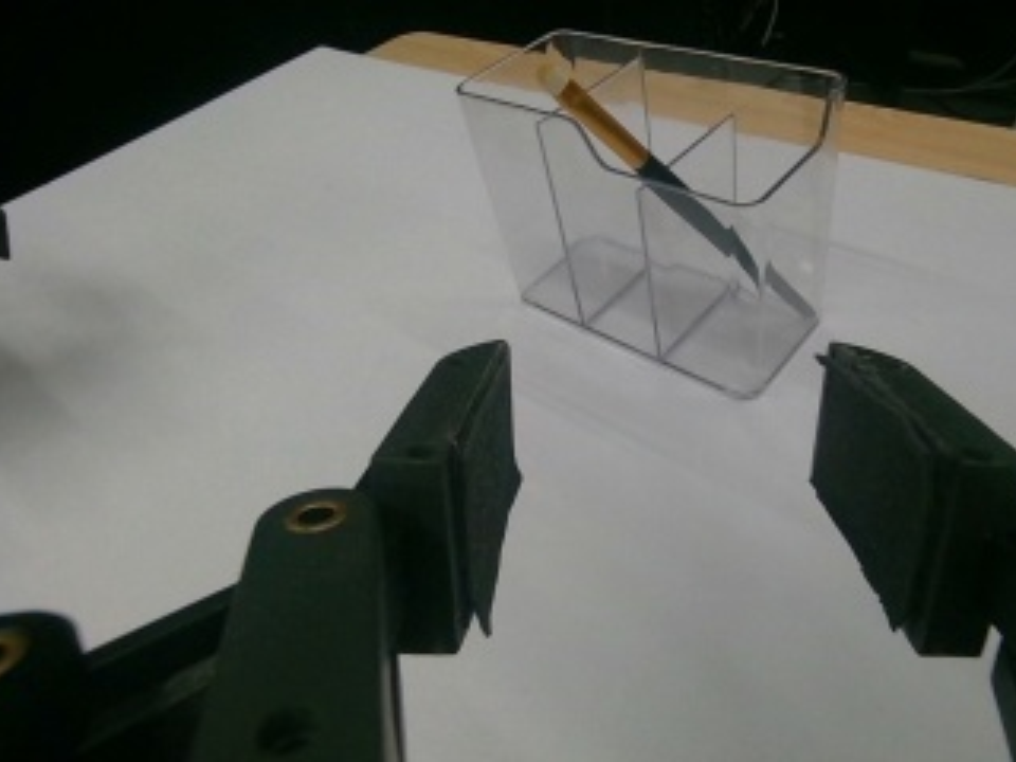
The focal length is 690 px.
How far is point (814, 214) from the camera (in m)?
0.24
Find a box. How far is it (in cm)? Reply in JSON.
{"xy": [671, 258], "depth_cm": 23.5}
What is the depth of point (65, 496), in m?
0.28
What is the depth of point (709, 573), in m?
0.22
